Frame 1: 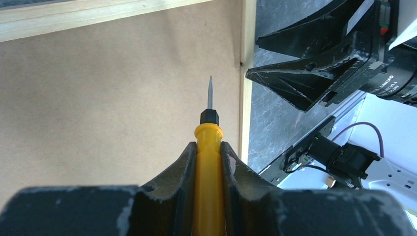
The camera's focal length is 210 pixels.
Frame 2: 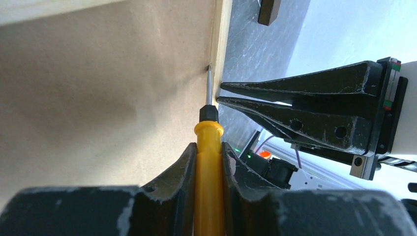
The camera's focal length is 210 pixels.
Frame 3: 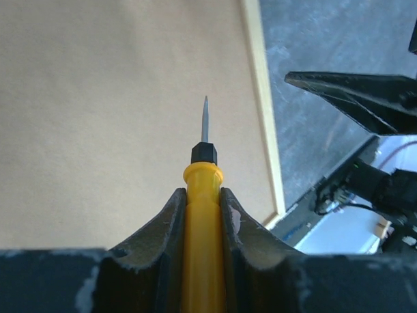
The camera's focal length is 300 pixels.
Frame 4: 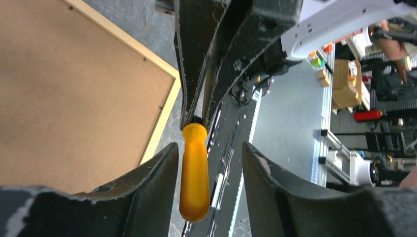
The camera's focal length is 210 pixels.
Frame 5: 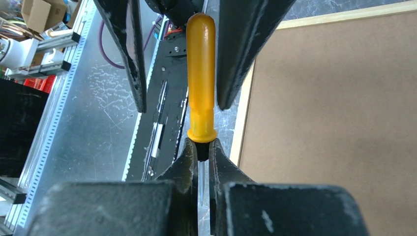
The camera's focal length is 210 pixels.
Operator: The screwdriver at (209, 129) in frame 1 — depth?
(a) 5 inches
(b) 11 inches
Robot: a
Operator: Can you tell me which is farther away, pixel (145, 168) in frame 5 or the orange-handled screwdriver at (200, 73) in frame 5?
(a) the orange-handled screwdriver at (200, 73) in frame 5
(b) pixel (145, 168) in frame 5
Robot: b
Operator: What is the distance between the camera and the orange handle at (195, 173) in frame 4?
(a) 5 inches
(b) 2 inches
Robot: a
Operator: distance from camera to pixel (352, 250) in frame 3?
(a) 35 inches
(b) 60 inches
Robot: a
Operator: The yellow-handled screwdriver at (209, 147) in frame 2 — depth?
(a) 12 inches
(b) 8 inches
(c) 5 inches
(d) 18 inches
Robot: c
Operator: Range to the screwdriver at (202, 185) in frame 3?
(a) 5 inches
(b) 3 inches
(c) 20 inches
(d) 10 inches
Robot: a
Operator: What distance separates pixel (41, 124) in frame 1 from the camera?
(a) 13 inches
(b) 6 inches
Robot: b
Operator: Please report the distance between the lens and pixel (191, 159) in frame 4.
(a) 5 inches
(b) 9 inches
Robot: a
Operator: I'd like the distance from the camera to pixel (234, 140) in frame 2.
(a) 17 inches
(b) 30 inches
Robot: a
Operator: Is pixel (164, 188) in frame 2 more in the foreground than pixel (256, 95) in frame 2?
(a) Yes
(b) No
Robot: a
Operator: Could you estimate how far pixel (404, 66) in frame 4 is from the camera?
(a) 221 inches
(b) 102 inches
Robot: b
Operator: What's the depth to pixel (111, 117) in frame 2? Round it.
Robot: 4 inches
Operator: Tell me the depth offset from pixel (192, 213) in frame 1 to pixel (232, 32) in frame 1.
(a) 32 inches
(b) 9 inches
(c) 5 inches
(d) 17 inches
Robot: c
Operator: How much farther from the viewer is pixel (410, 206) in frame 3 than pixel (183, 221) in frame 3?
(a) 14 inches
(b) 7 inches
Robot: a
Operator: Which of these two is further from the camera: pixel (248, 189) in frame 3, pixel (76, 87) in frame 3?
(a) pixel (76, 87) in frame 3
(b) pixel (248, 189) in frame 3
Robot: b
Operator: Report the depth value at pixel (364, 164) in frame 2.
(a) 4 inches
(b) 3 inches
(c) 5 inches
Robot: c
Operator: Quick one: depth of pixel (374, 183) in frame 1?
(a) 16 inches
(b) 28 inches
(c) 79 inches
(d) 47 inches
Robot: a
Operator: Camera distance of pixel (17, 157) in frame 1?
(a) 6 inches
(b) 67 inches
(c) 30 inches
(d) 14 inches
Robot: a
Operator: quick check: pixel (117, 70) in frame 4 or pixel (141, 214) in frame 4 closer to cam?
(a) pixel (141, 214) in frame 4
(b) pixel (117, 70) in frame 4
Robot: a
